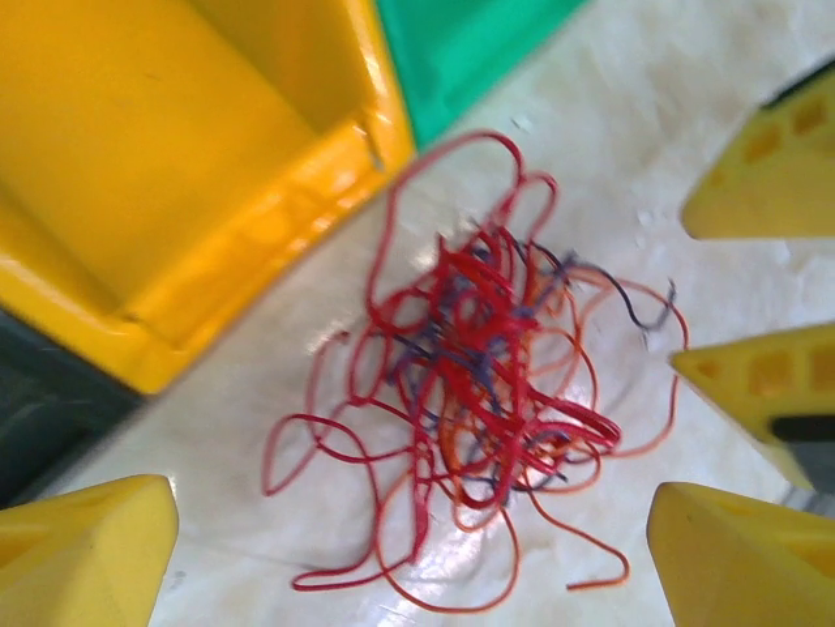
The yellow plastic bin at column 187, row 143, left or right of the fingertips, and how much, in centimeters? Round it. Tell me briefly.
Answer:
It comes to 8 cm left.
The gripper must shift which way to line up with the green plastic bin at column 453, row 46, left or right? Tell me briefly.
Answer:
Hmm, right.
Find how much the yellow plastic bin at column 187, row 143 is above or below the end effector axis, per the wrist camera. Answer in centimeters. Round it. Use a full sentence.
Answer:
The yellow plastic bin at column 187, row 143 is 5 cm up.
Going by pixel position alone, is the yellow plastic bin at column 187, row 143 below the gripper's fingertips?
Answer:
No.
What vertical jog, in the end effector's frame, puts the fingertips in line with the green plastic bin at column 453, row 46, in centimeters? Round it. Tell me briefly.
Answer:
Around 8 cm up, I think.
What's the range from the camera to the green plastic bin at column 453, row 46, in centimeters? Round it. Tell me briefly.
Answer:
Maybe 18 cm.
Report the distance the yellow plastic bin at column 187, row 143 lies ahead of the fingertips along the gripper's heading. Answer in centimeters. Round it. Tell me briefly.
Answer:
I'd say 13 cm.
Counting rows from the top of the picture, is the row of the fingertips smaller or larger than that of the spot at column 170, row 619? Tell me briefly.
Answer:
The row number is smaller for the fingertips.
